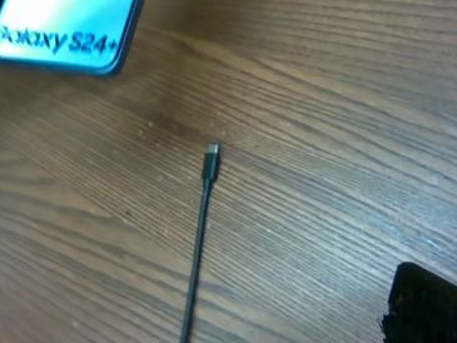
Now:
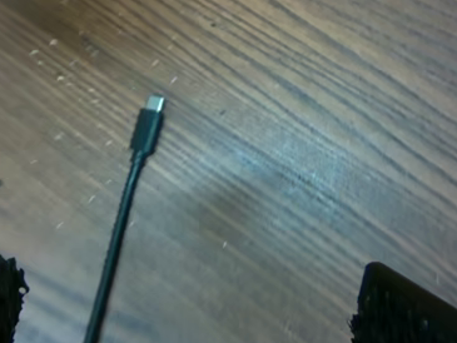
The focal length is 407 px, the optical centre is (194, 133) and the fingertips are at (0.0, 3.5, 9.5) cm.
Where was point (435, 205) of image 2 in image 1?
[410, 183]
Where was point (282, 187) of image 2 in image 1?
[300, 188]
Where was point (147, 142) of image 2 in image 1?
[211, 173]
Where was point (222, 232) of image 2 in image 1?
[265, 222]
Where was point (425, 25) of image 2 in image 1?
[383, 65]
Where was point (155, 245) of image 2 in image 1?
[224, 237]
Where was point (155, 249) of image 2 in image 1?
[224, 239]
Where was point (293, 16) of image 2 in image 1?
[294, 79]
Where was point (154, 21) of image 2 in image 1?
[208, 100]
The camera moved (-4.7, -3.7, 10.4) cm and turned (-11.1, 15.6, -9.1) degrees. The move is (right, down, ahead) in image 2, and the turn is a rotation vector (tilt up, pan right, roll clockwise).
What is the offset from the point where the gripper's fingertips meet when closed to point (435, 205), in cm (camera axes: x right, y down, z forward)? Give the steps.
Match in image 1: (410, 183)
Lens distortion: small
With the camera's turn undone = (410, 183) rotated by (11.1, -15.6, 9.1) degrees = (279, 125)
Parallax in x = 279 − 435 = -156 px
Pixels from centre = 279 − 194 = 85 px
Depth = (focal length × move right − pixels from centre × move ahead) ÷ parallax = (407 × (-4.7) − 85 × 10.4) ÷ (-156) = (-1912.9 − 884) ÷ (-156) = -2796.9 ÷ (-156) = 17.9 cm
Right of the camera = (x − centre x) × depth ÷ focal length = (435 − 194) × 17.9 ÷ 407 = 10.6 cm
Down from the camera = (y − centre y) × depth ÷ focal length = (205 − 133) × 17.9 ÷ 407 = 3.2 cm
From the fingertips = (right, down, depth) − fingertips = (10.6, 3.2, 17.9) − (0.0, 3.5, 9.5) = (10.6, -0.3, 8.4) cm
Between the fingers? no
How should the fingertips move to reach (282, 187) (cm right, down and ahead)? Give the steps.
Match in image 1: (300, 188)
Lens distortion: small
With the camera's turn undone = (300, 188) rotated by (11.1, -15.6, 9.1) degrees = (183, 115)
Parallax in x = 183 − 282 = -99 px
Pixels from centre = 183 − 194 = -11 px
Depth = (focal length × move right − pixels from centre × move ahead) ÷ parallax = (407 × (-4.7) − (-11) × 10.4) ÷ (-99) = (-1912.9 − (-114.4)) ÷ (-99) = -1798.5 ÷ (-99) = 18.2 cm
Right of the camera = (x − centre x) × depth ÷ focal length = (282 − 194) × 18.2 ÷ 407 = 3.9 cm
Down from the camera = (y − centre y) × depth ÷ focal length = (187 − 133) × 18.2 ÷ 407 = 2.4 cm
From the fingertips = (right, down, depth) − fingertips = (3.9, 2.4, 18.2) − (0.0, 3.5, 9.5) = (3.9, -1.1, 8.7) cm
Between the fingers? no
